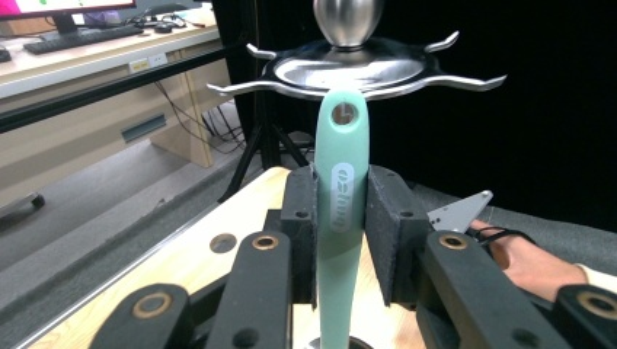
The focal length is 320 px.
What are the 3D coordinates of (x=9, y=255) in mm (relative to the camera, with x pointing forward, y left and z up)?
(1353, 1289, -347)

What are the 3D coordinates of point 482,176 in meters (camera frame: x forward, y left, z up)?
(1.420, -0.784, -0.009)

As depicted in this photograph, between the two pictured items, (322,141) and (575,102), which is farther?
(575,102)

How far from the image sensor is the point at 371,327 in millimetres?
441

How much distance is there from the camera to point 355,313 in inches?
18.13

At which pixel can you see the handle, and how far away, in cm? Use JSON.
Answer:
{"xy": [339, 211], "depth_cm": 11.3}

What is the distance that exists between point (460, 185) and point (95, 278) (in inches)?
64.24

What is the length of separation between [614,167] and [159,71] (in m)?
1.695

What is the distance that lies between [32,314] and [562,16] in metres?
2.056

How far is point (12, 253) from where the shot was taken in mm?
1362

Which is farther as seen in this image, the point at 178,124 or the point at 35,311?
the point at 178,124

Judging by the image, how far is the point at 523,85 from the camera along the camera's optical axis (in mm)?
1146

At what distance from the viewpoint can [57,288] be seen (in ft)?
3.971

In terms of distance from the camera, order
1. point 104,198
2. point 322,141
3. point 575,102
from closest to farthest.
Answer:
point 322,141 → point 575,102 → point 104,198

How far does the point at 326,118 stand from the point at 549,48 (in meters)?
1.313

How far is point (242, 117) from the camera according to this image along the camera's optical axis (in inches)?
72.10

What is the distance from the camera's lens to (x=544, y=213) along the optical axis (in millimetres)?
1382

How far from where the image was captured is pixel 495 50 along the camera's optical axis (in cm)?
112.7
